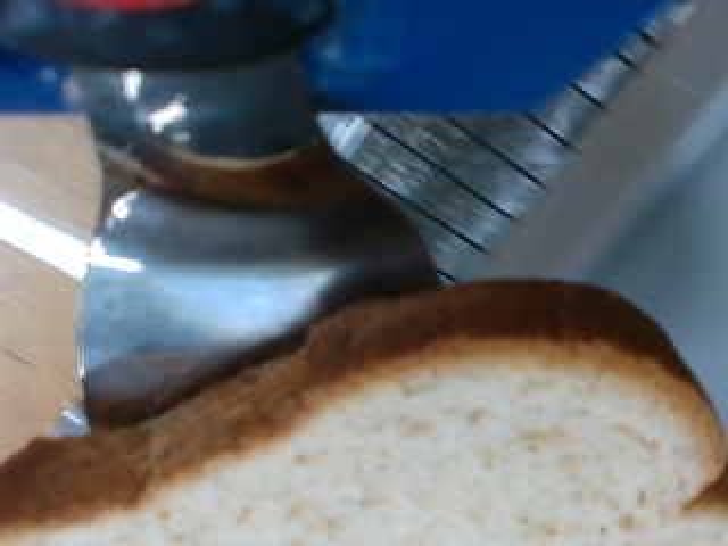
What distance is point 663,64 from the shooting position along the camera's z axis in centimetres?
15.1

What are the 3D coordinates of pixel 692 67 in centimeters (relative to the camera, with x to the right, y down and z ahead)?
(6.7, -4.3, 14.7)

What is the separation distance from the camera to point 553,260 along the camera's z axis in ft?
0.54

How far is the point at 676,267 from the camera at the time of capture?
16.5 centimetres

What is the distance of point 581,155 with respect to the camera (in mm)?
162

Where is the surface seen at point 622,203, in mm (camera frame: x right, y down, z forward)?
(56, -15, 157)

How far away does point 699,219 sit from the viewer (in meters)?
0.16

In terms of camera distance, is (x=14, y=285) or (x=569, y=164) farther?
(x=14, y=285)

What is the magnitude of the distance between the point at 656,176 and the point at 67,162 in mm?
333

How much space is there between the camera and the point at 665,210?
15.7 centimetres

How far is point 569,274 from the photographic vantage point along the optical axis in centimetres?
16.5

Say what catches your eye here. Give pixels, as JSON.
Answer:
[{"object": "pale slice", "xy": [431, 444]}]

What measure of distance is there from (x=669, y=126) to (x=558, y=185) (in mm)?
27

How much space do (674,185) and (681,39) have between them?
31 millimetres

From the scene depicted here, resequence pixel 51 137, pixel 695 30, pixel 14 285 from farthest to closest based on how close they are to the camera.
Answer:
pixel 14 285 → pixel 51 137 → pixel 695 30

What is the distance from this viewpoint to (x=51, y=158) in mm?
386

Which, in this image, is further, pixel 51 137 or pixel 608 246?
pixel 51 137

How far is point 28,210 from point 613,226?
35.3cm
